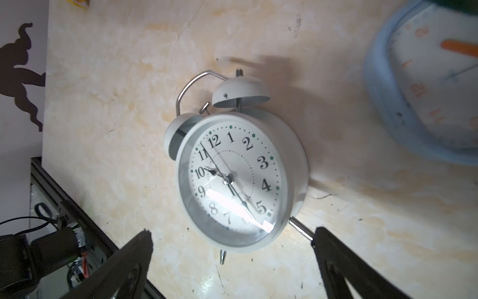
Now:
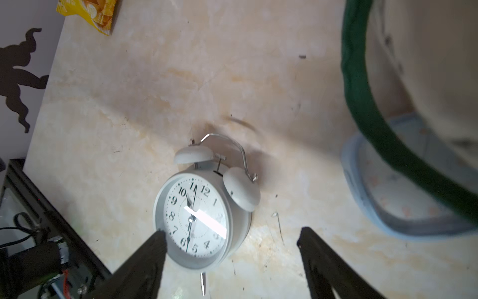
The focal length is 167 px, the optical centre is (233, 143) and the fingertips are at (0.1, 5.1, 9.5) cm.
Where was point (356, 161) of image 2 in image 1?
[389, 63]
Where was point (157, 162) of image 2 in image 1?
[148, 133]
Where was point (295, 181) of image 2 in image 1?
[303, 122]
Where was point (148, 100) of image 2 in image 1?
[131, 67]
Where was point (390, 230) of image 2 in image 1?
[451, 157]
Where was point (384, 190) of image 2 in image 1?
[436, 100]
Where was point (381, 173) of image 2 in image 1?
[429, 74]
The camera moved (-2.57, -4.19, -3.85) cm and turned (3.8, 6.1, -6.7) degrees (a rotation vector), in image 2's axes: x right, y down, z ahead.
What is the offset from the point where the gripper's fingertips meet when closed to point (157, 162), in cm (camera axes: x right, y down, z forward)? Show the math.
Same point in image 1: (148, 133)
Lens distortion: small
With the camera's turn undone = (148, 133) rotated by (-3.8, -6.1, 6.7) degrees = (126, 132)
Parallax in x = 126 - 157 = -31 px
Pixels from centre = 126 - 233 = -107 px
Depth = (focal length * move right - pixels from centre * move ahead) / parallax = (167 * (-2.57) - (-107) * (-3.85)) / (-31) = (-429.19 - 411.95) / (-31) = -841.14 / (-31) = 27.1 cm
Right of the camera: about -12.1 cm
Down from the camera: about 2.7 cm
Offset = (right, down, depth) - fingertips = (-12.1, 2.7, 27.1) - (0.1, 5.1, 9.5) = (-12.2, -2.4, 17.6) cm
Between the fingers? no
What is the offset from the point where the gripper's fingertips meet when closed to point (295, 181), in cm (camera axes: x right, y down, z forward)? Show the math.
Same point in image 1: (303, 122)
Lens distortion: small, but non-square pixels can throw off triangulation
Estimated depth: about 19.7 cm
Right of the camera: about 7.4 cm
Down from the camera: about 4.1 cm
Offset = (right, down, depth) - fingertips = (7.4, 4.1, 19.7) - (0.1, 5.1, 9.5) = (7.3, -1.0, 10.2) cm
Between the fingers? no
